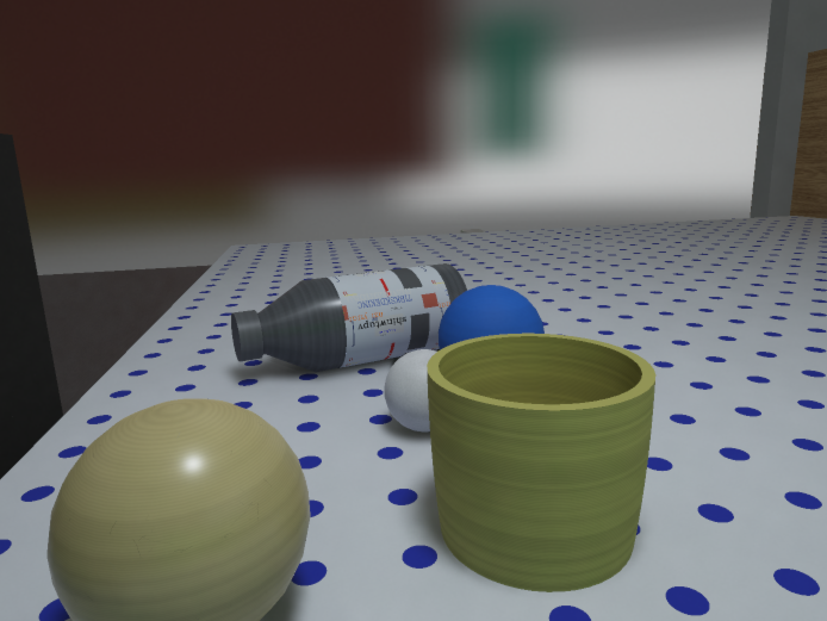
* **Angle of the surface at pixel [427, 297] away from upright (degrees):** 29
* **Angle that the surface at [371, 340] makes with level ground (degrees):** 76
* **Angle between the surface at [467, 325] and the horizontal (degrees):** 63
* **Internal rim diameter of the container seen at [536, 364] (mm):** 66
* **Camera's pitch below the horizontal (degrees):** 14
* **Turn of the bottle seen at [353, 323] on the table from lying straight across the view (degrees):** 26
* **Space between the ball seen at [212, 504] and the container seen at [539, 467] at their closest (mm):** 43
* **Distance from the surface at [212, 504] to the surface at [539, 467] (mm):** 87
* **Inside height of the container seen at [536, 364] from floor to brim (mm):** 57
